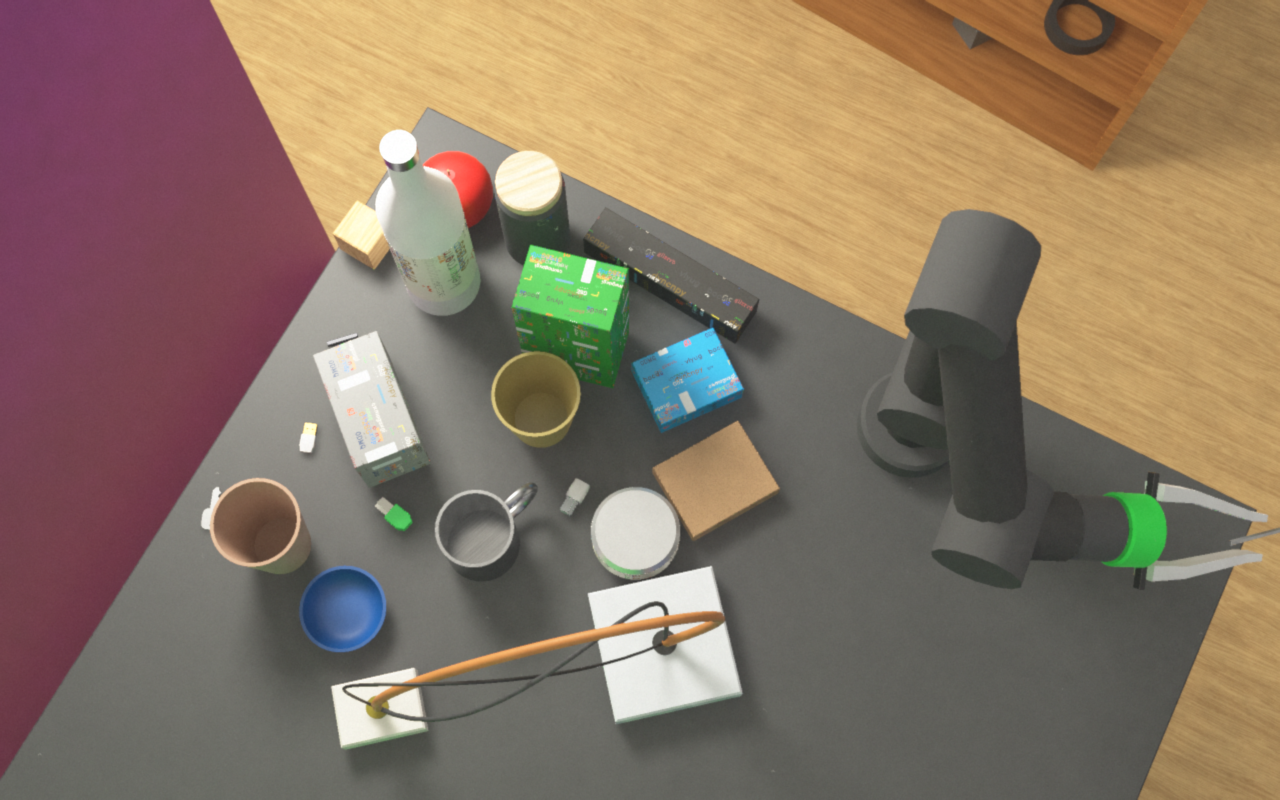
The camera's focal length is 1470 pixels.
the mug at (482, 531) z distance from camera - 4.7 feet
camera depth of the plug at (574, 496) - 4.7 feet
depth at the point at (722, 506) - 4.7 feet
the can at (635, 533) depth estimate - 4.6 feet
depth of the point at (562, 379) - 4.7 feet
